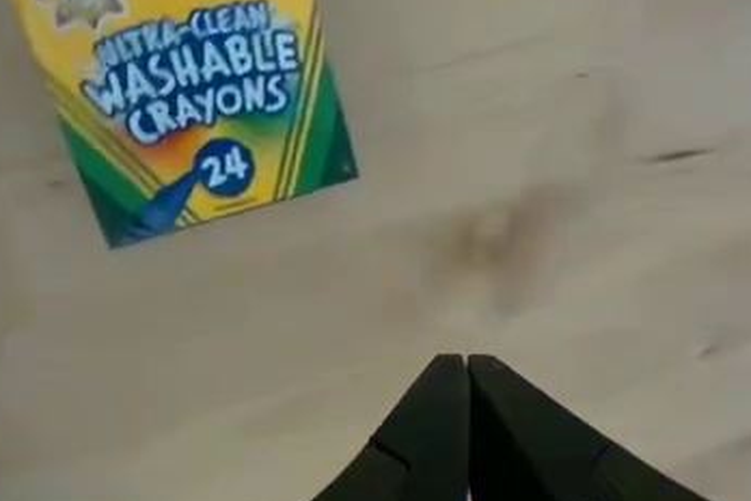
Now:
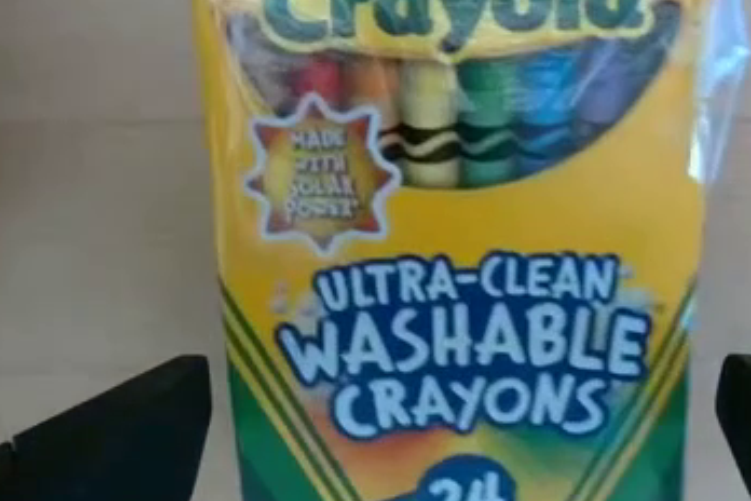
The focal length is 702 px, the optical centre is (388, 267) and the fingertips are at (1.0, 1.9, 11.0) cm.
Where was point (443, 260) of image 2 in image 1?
[166, 21]
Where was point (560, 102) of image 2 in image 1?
out of view
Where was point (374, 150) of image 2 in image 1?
out of view
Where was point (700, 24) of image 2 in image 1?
out of view
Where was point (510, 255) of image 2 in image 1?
[204, 10]
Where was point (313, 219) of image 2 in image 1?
[83, 10]
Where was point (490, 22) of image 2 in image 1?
out of view
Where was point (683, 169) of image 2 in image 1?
out of view
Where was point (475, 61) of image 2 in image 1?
out of view
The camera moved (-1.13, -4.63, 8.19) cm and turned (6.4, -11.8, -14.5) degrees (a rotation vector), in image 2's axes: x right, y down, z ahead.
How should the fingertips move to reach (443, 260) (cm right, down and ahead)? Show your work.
Match in image 1: (166, 21)
Lens distortion: small
Corrected for the turn = (166, 21) rotated by (-6.4, 11.8, 14.5) degrees = (374, 86)
Shift in y = 86 − 260 = -174 px
Pixels from centre = 86 − 267 = -181 px
Depth = (focal length × move down − pixels from centre × move ahead) ÷ shift = (702 × (-4.63) − (-181) × 8.19) ÷ (-174) = (-3250.26 − (-1482.39)) ÷ (-174) = -1767.87 ÷ (-174) = 10.2 cm
Right of the camera = (x − centre x) × depth ÷ focal length = (443 − 388) × 10.2 ÷ 702 = 0.8 cm
Down from the camera = (y − centre y) × depth ÷ focal length = (260 − 267) × 10.2 ÷ 702 = -0.1 cm
Offset = (right, down, depth) − fingertips = (0.8, -0.1, 10.2) − (1.0, 1.9, 11.0) = (-0.2, -2.0, -0.8) cm
Would closing now pinch that exact spot? no
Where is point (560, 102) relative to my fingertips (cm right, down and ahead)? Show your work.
Match in image 1: out of view, so can't triangulate
Estimated depth ≈ 9.3 cm
Right of the camera = (x − centre x) × depth ÷ focal length = (560 − 388) × 9.3 ÷ 702 = 2.3 cm
Down from the camera = (y − centre y) × depth ÷ focal length = (102 − 267) × 9.3 ÷ 702 = -2.2 cm
Offset = (right, down, depth) − fingertips = (2.3, -2.2, 9.3) − (1.0, 1.9, 11.0) = (1.3, -4.1, -1.7) cm
Would closing now pinch that exact spot? no
